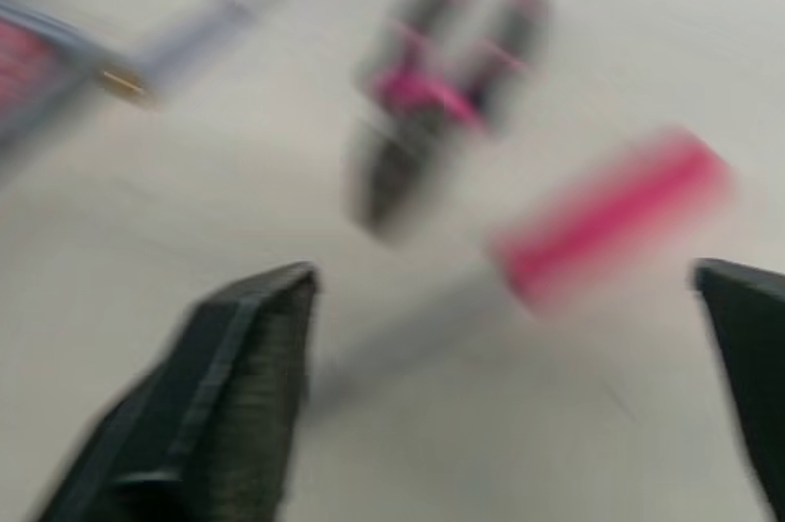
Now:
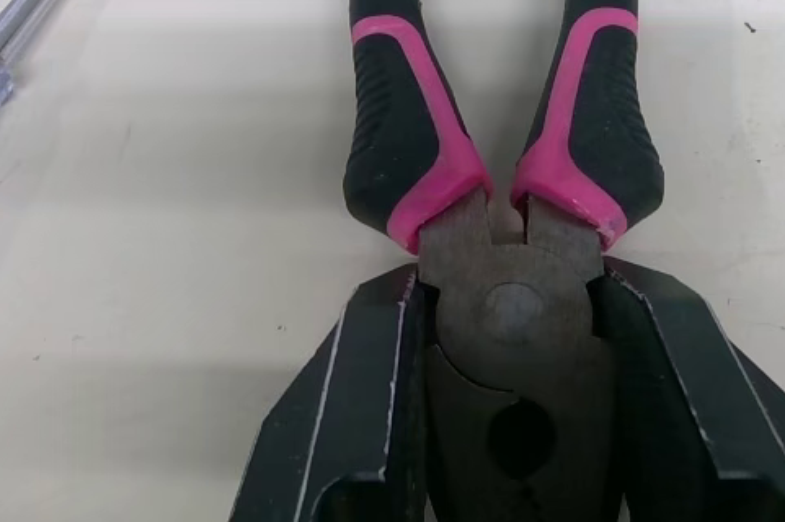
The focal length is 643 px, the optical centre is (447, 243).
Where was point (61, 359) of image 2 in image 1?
[235, 142]
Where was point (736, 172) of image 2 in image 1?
[555, 153]
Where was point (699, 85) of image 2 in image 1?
[556, 117]
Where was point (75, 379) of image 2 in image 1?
[240, 150]
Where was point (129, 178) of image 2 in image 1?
[284, 86]
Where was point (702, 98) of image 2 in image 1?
[555, 123]
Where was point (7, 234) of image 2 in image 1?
[224, 93]
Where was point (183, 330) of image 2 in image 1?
[290, 145]
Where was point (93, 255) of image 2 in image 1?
[260, 110]
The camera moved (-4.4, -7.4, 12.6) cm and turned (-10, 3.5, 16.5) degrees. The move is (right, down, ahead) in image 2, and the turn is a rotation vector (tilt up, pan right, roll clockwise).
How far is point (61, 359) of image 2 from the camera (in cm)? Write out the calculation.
Match in image 1: (235, 142)
Lens distortion: small
Corrected for the turn = (235, 142) rotated by (10, -3.5, -16.5) degrees = (144, 96)
Shift in y = 96 - 359 = -263 px
Pixels from centre = 96 - 243 = -147 px
Depth = (focal length · move down - pixels from centre · move ahead) / shift = (643 · (-7.4) - (-147) · 12.6) / (-263) = (-4758.2 - (-1852.2)) / (-263) = -2906 / (-263) = 11.0 cm
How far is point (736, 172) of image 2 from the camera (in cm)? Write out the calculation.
Match in image 1: (555, 153)
Lens distortion: small
Corrected for the turn = (555, 153) rotated by (10, -3.5, -16.5) degrees = (472, 14)
Shift in x = 472 - 736 = -264 px
Pixels from centre = 472 - 447 = 25 px
Depth = (focal length · move right - pixels from centre · move ahead) / shift = (643 · (-4.4) - 25 · 12.6) / (-264) = (-2829.2 - 315) / (-264) = -3144.2 / (-264) = 11.9 cm
